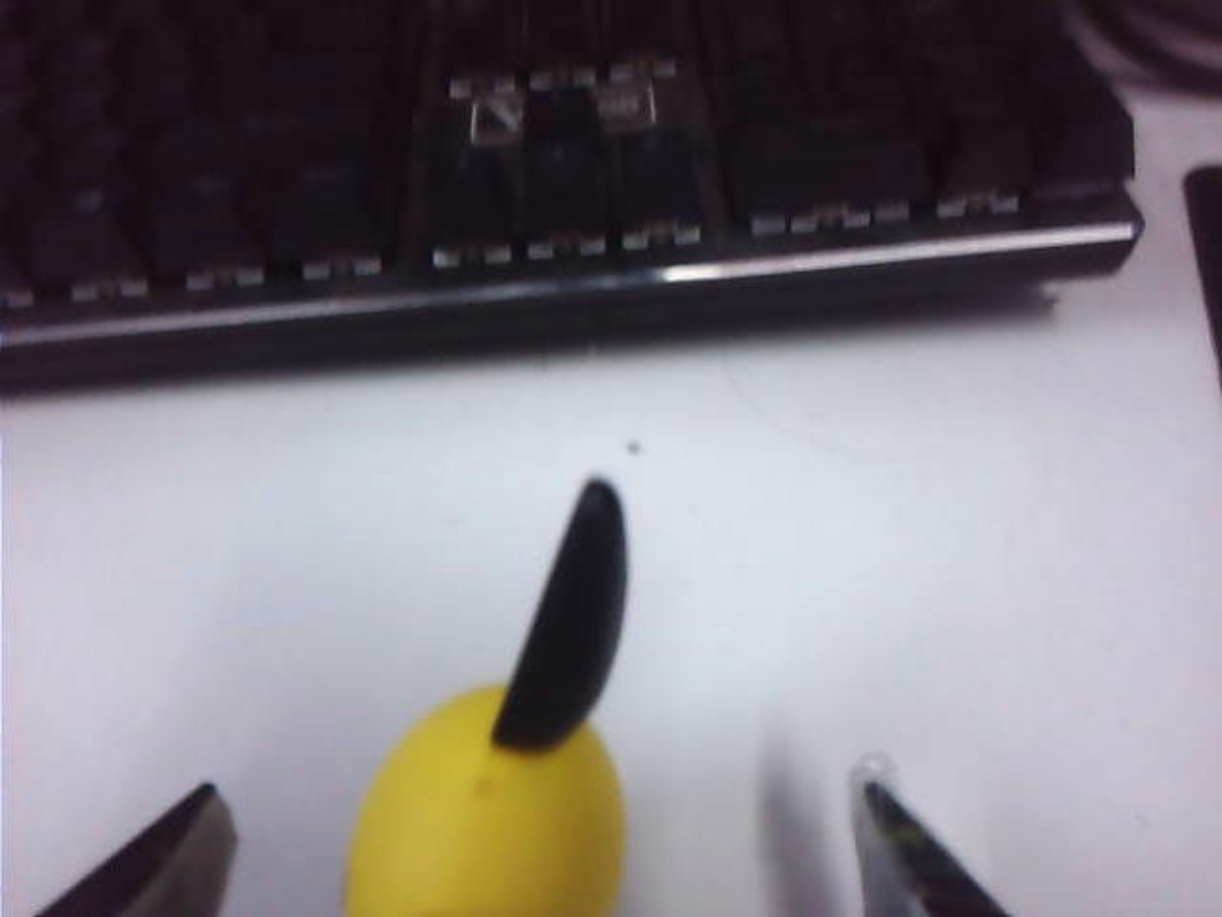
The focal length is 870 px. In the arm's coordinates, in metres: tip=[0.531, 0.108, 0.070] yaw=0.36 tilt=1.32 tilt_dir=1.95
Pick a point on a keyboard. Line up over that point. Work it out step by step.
Keyboard: pixel (243, 180)
Where the gripper would land: (540, 793)
Error right in the image ≈ -0.068 m
Error up in the image ≈ 0.118 m
Image right, in the arm's axes = (cos(yaw), sin(yaw)) = (cos(0.36), sin(0.36)) = (0.936, 0.352)
Image up, in the arm's axes = (-sin(yaw), cos(yaw)) = (-0.352, 0.936)
Move = error right × image right + error up × image up = -0.068 × (0.936, 0.352) + 0.118 × (-0.352, 0.936) = (-0.105, 0.087) m
Target = tip + move = (0.531, 0.108) + (-0.105, 0.087) = (0.426, 0.195) m
Length of the move = √((-0.105)² + 0.087²) = 0.136 m
Lined up to begin with (within 0.02 m)? 0.136 ≥ 0.02, so no
